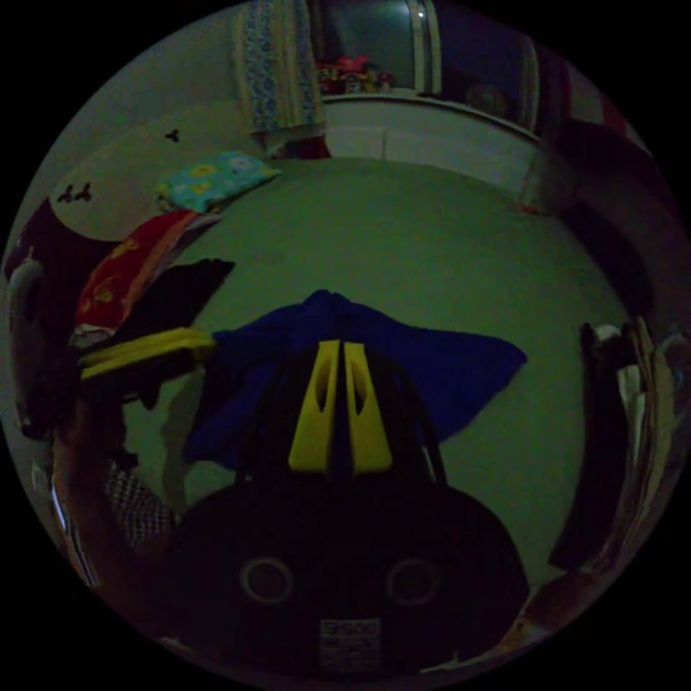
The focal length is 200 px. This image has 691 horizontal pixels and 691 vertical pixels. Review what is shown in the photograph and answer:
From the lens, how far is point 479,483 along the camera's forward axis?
0.17 metres

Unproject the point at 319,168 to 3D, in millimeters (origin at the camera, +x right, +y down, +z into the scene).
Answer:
(-147, -950, 801)

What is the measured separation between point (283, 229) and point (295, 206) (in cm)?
16.0

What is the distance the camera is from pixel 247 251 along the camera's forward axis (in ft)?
1.30

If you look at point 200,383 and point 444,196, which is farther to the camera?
point 444,196

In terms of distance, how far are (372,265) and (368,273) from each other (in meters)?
0.03

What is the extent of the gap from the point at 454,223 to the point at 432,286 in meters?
0.29

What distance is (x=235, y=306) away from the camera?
30.9 cm

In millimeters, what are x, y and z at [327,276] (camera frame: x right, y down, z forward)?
(-33, -126, 331)

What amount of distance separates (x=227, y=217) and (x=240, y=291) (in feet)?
1.56

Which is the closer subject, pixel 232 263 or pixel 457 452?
pixel 457 452

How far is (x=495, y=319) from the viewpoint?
274 millimetres

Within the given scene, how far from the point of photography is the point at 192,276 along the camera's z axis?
13.29 inches

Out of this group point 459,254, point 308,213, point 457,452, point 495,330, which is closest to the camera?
point 457,452

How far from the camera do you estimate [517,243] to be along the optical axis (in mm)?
396

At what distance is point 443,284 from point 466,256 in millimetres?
126

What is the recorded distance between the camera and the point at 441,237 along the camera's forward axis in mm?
389

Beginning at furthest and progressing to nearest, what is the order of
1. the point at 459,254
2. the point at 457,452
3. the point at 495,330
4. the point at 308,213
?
the point at 308,213, the point at 459,254, the point at 495,330, the point at 457,452

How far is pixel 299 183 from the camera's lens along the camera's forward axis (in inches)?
25.82

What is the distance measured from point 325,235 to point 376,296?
0.714 ft

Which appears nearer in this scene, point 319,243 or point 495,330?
point 495,330

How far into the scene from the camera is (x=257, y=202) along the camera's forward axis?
581mm

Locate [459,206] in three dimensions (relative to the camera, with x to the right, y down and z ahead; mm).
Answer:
(360, -459, 497)
